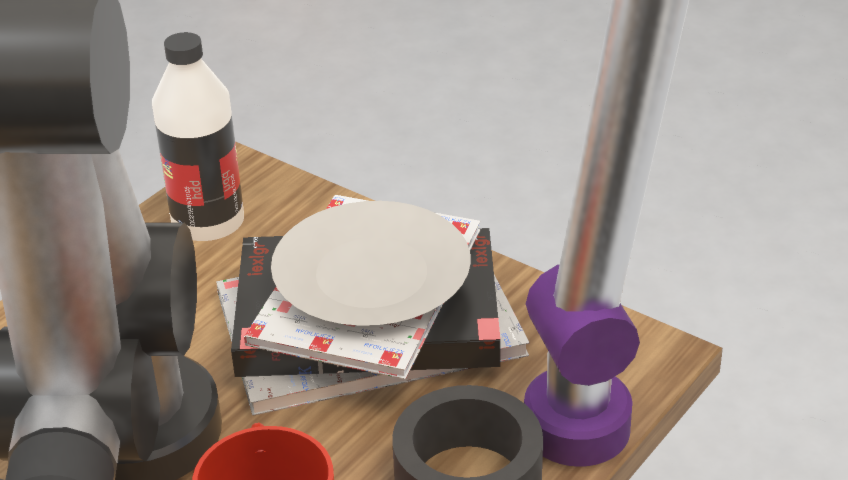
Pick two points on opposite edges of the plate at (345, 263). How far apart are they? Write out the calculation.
Physical span ≈ 15.3 cm
Edges: (272, 263), (470, 263)
Span in pixels = 470 − 272 = 198 px
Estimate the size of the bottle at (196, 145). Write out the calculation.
Physical span ≈ 18.5 cm
Edges: (181, 32), (210, 240)
Span in pixels = √((210 − 181)² + (240 − 32)²) = 210 px
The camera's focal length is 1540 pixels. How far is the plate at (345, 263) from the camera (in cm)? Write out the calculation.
Depth = focal length × physical span / span in pixels = 1540 × 15.3 / 198 = 119.0 cm
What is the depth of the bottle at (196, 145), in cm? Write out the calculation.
Depth = focal length × physical span / span in pixels = 1540 × 18.5 / 210 = 135.7 cm
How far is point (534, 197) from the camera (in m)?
2.47
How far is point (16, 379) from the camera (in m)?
1.01
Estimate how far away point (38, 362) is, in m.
0.98
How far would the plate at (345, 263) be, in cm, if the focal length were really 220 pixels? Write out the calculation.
Depth = focal length × physical span / span in pixels = 220 × 15.3 / 198 = 17.0 cm
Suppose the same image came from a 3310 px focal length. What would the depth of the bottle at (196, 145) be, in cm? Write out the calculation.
Depth = focal length × physical span / span in pixels = 3310 × 18.5 / 210 = 291.6 cm
